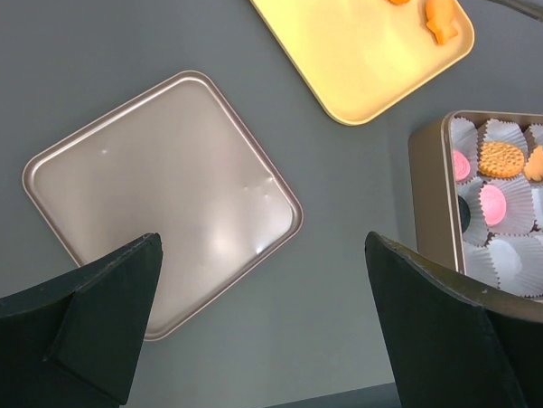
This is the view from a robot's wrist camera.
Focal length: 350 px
Which way, right or left, should a helper shove the paper cup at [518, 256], as seen by the camera, so the gap between it and the gripper grows?
A: left
B: right
Answer: B: right
Stitching this image onto the right end of a panorama, would the paper cup sit nearer the stitch line than the far edge?
A: yes
B: no
Answer: B: no
From the camera's view, if a tape measure were pulled out from the pink cookie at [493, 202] to reach the gripper, which way would it extend, right or left?
A: left
B: right
Answer: A: left
From the camera's view, which way would the pink cookie have to be slid to move it away from the gripper, left or right?
A: left
B: right
Answer: B: right
